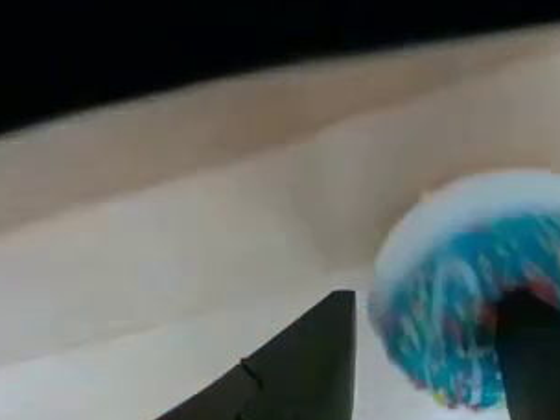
Let me know the depth of the point at <124, 179>. In mm, please. Roughly is fine. -> Somewhere near 122 mm.
how far is the point at <435, 277> from the point at <45, 161> in real life
In mm, please. Roughly is fine. -> I get 77 mm.
What depth does the camera see the point at <385, 76> at, in mm? Roughly is fine. -> Somewhere near 106 mm.
How far away from the viewer does the point at <435, 277> sit, in mm? Roughly is fine. -> About 103 mm.
Is the gap between the camera and the point at <45, 161> smaller than 80 mm? -> no
Which one is farther, camera-wise: the point at <535, 345> or the point at <466, 365>? -> Looks like the point at <466, 365>.
What's the distance to the point at <198, 89> from the camera position, in mm? Roughly is fine. -> I'd estimate 109 mm.
